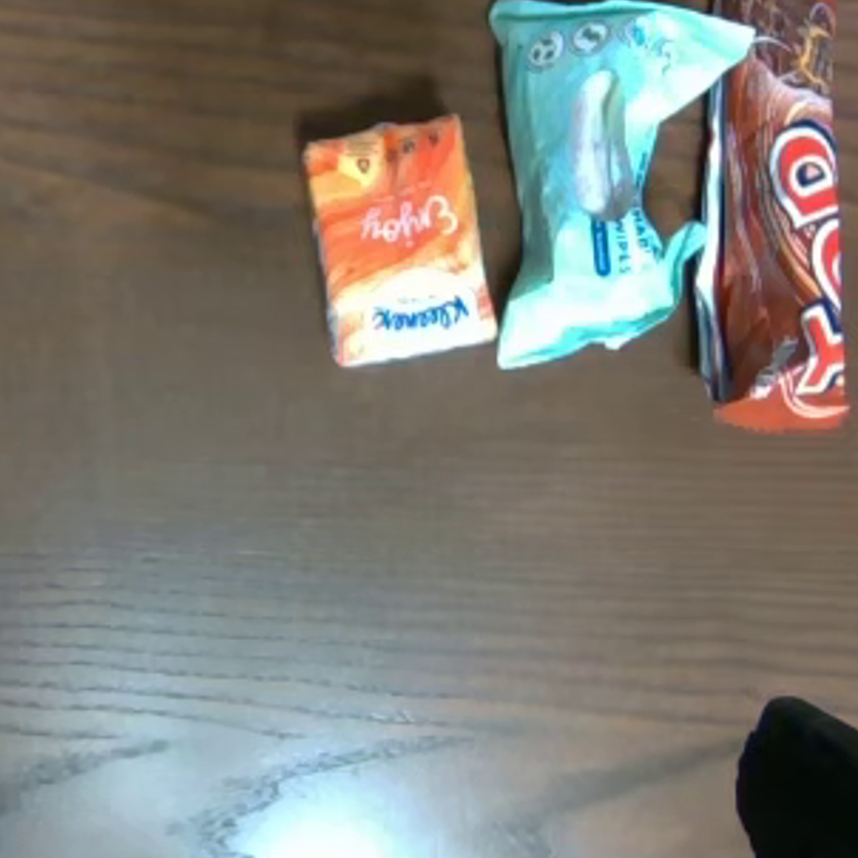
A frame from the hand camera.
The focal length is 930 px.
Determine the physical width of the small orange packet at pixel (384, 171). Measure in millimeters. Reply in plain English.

In reality, the small orange packet at pixel (384, 171) is 49 mm wide.

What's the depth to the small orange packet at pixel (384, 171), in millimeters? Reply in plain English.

The distance between the lens and the small orange packet at pixel (384, 171) is 295 mm.

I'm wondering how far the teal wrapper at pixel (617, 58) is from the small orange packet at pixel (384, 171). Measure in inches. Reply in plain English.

The vector from the small orange packet at pixel (384, 171) to the teal wrapper at pixel (617, 58) has a length of 3.1 in.

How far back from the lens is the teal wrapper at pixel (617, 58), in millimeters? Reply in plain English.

The distance between the lens and the teal wrapper at pixel (617, 58) is 284 mm.

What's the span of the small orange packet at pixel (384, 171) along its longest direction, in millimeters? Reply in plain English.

The object referred to as the small orange packet at pixel (384, 171) is roughly 74 mm long.

